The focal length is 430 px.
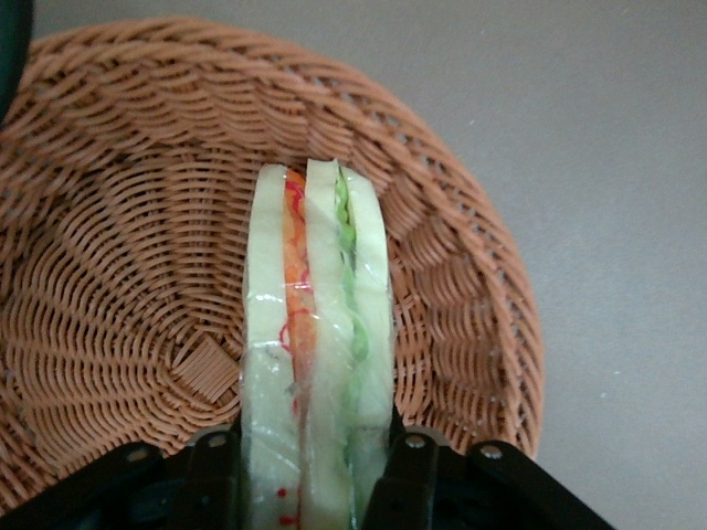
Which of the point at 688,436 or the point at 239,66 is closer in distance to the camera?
the point at 239,66

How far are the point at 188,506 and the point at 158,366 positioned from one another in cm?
14.2

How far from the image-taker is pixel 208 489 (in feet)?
0.301

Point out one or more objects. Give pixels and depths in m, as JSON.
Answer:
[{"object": "sandwich", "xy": [314, 286], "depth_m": 0.141}]

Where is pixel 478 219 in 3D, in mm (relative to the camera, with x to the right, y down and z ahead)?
(46, -19, 160)

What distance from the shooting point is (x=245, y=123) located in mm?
181

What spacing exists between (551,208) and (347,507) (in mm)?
169

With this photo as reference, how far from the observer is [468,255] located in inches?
6.50

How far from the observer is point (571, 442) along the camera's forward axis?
0.770 feet

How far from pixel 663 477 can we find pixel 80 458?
0.318 meters

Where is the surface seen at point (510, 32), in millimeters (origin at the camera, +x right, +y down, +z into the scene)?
(73, -113, 202)

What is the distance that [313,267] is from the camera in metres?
0.144

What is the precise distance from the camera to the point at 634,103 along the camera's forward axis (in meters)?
0.206

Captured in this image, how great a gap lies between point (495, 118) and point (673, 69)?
0.284ft

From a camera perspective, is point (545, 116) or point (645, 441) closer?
point (545, 116)

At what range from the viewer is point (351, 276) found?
0.477 feet

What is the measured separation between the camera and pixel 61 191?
20.2 cm

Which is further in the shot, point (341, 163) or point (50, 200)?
point (50, 200)
